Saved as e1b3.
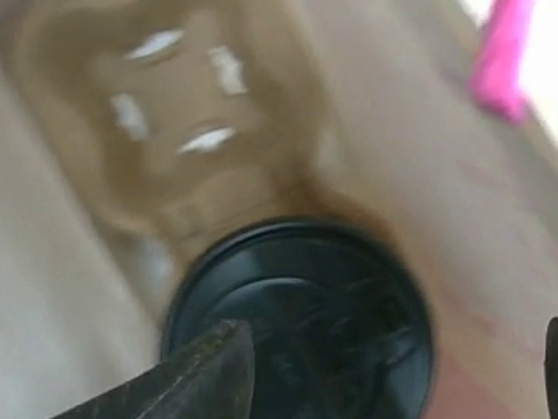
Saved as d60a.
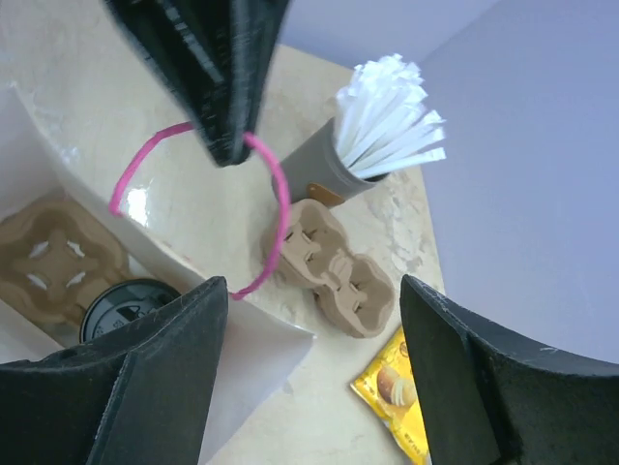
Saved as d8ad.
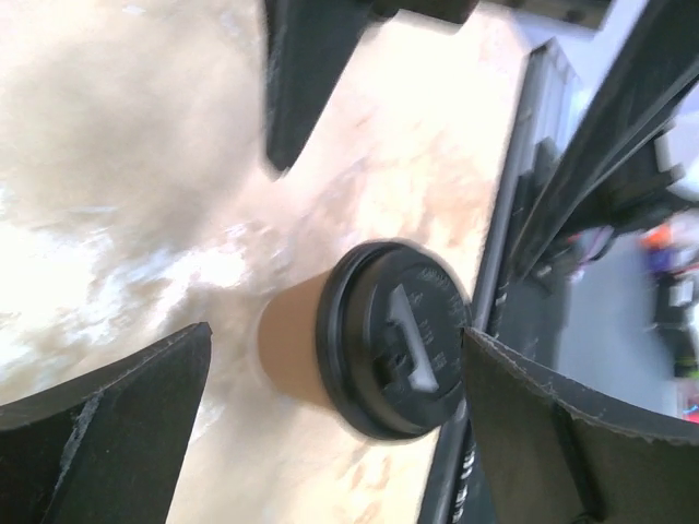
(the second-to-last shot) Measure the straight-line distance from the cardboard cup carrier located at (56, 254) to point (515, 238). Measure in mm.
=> Best guess: 654 millimetres.
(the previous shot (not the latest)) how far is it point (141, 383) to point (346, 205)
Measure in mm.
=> Roughly 593 millimetres.
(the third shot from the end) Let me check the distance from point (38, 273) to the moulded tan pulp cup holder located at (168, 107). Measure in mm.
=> About 95 millimetres.
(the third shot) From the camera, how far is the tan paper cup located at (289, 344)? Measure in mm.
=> About 197 millimetres from the camera.
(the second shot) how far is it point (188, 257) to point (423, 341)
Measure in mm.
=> 414 millimetres
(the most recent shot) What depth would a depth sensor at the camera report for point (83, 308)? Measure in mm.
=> Close to 189 millimetres.
